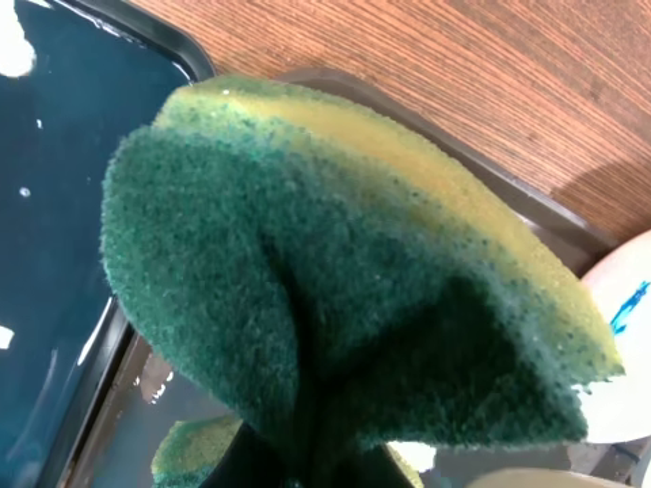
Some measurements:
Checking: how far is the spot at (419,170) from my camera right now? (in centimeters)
7.0 centimetres.
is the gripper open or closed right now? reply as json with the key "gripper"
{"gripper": "closed"}
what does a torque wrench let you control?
it lets you control how tightly a bolt or nut is turned.
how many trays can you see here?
there are two trays.
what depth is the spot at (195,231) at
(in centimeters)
7.1 centimetres.
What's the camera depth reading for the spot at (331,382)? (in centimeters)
7.1 centimetres.
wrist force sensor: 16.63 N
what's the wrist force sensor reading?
16.63 N
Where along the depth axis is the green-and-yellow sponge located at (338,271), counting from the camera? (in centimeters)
6.7 centimetres.
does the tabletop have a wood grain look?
yes, it has a brown wood grain look.
